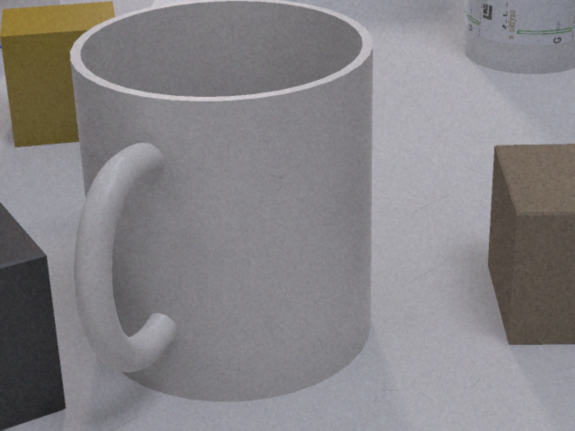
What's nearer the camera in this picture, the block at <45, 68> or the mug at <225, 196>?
The mug.
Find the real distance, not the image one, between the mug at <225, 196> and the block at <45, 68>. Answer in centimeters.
About 22 cm.
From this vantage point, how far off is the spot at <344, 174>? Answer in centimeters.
About 37 cm.
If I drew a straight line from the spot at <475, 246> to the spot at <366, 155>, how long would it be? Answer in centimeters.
About 10 cm.
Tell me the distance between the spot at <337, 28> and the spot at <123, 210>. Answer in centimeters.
About 9 cm.
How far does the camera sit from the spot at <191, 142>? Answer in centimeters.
About 35 cm.
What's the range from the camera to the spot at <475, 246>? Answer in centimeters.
About 47 cm.
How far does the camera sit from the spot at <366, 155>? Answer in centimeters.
About 38 cm.
